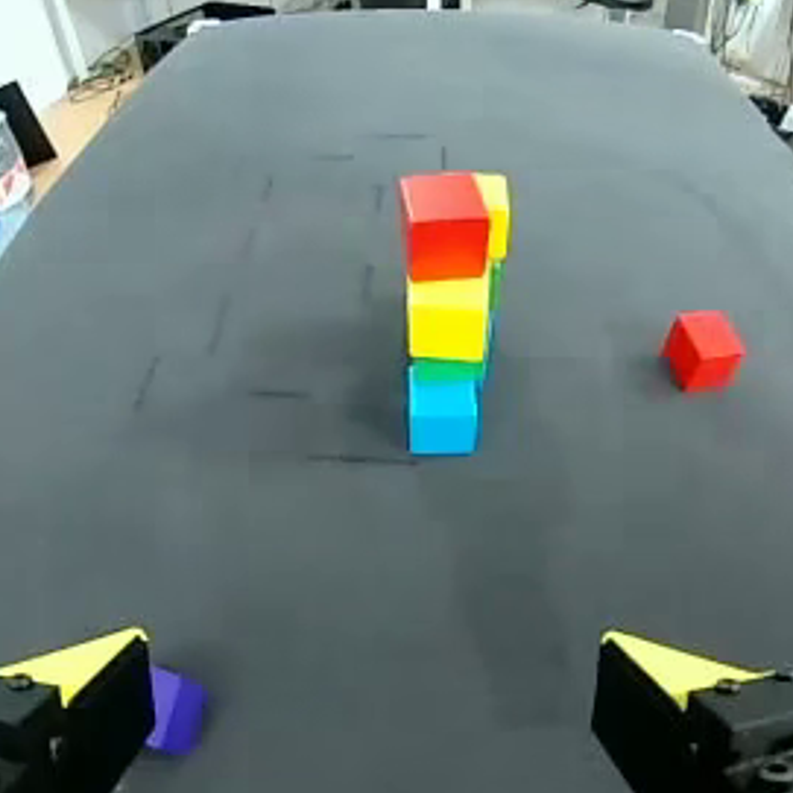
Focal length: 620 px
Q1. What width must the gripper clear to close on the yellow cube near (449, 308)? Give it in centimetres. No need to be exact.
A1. approx. 3 centimetres

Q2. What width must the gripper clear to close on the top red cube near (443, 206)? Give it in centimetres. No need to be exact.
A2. approx. 3 centimetres

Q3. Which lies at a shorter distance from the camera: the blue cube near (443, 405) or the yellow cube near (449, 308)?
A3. the yellow cube

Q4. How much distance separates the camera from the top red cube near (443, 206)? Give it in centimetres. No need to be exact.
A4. approx. 21 centimetres

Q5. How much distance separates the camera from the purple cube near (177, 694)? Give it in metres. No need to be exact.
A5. approx. 0.20 metres

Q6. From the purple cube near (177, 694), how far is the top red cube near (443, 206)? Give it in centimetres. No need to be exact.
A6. approx. 20 centimetres

